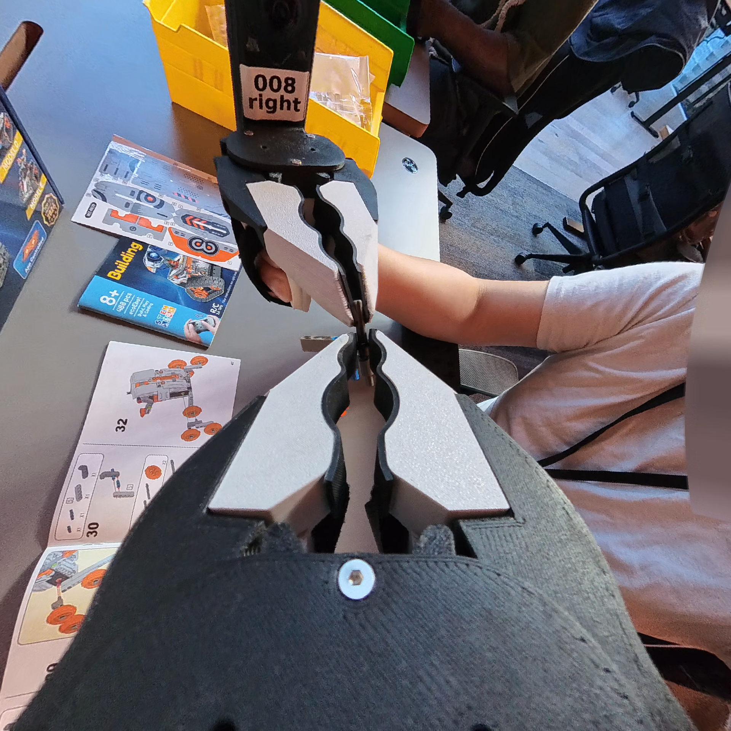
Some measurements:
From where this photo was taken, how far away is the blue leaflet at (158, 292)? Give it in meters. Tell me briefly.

I'd say 0.339 metres.

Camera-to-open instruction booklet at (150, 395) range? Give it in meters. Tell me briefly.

I'd estimate 0.312 metres.

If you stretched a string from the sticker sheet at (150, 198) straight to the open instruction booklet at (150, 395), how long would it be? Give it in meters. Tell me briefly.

About 0.239 metres.

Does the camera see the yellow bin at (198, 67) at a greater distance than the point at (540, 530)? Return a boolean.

true

